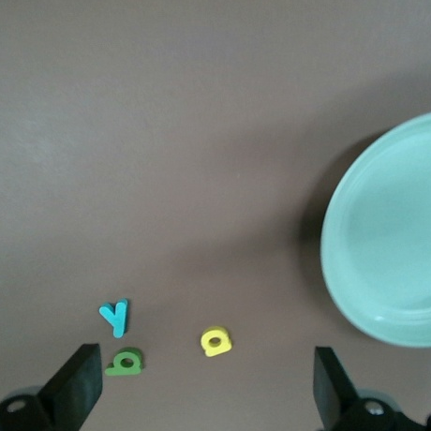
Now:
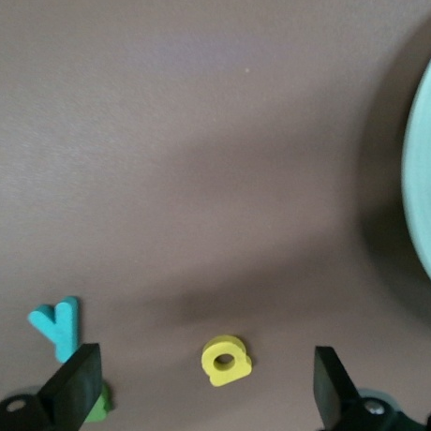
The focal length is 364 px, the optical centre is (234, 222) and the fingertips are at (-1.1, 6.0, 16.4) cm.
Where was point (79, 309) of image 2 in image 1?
[129, 306]
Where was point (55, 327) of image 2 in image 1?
[114, 316]
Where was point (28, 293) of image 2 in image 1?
[99, 295]
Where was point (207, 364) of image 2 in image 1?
[204, 342]
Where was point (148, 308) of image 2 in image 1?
[170, 307]
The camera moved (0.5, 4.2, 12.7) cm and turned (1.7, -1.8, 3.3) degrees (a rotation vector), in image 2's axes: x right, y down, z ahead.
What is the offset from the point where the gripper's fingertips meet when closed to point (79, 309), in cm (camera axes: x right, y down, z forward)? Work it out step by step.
Match in image 1: (129, 306)
Lens distortion: small
Corrected for the turn = (129, 306) rotated by (-1.7, 1.8, -3.3) degrees = (146, 322)
Disparity in x = 146 - 79 = 67 px
Pixels from centre = 146 - 234 = -88 px
Depth = (focal length * move right - pixels from centre * move ahead) / disparity = (364 * 0.5 - (-88) * 12.7) / 67 = (182 - (-1117.6)) / 67 = 1299.6 / 67 = 19.4 cm
Right of the camera ≈ -8.4 cm
Down from the camera ≈ 4.7 cm
From the fingertips = (right, down, depth) - fingertips = (-8.4, 4.7, 19.4) - (-1.1, 6.0, 16.4) = (-7.3, -1.3, 3.0) cm
Would the fingertips close on that exact spot? no
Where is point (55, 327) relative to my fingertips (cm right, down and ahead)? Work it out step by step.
Match in image 1: (114, 316)
Lens distortion: small
Corrected for the turn = (114, 316) rotated by (-1.7, 1.8, -3.3) degrees = (131, 333)
Disparity in x = 131 - 55 = 76 px
Pixels from centre = 131 - 234 = -103 px
Depth = (focal length * move right - pixels from centre * move ahead) / disparity = (364 * 0.5 - (-103) * 12.7) / 76 = (182 - (-1308.1)) / 76 = 1490.1 / 76 = 19.6 cm
Right of the camera = (x - centre x) * depth / focal length = (55 - 234) * 19.6 / 364 = -9.6 cm
Down from the camera = (y - centre y) * depth / focal length = (327 - 222) * 19.6 / 364 = 5.7 cm
From the fingertips = (right, down, depth) - fingertips = (-9.6, 5.7, 19.6) - (-1.1, 6.0, 16.4) = (-8.5, -0.3, 3.2) cm
Would the fingertips close on that exact spot? no
